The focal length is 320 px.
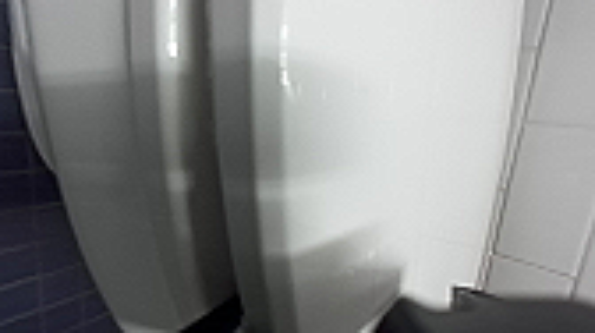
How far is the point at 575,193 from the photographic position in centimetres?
34.1

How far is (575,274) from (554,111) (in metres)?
0.18

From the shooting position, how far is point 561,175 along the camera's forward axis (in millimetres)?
349

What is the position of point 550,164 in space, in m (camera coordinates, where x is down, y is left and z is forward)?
(-0.012, -0.289, 0.355)

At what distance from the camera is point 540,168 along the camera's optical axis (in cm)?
36.1

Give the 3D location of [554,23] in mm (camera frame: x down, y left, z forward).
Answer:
(-170, -290, 351)

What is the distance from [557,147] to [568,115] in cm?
3.5

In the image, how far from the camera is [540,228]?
36.3 centimetres

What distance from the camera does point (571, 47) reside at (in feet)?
1.12

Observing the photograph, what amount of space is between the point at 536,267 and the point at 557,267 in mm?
19

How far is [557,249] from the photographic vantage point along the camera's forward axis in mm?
353

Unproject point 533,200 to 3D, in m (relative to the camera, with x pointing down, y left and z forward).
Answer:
(0.028, -0.278, 0.366)

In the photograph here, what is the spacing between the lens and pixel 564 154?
1.137 ft

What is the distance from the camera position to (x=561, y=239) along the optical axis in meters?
0.35

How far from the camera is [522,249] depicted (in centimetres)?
37.5
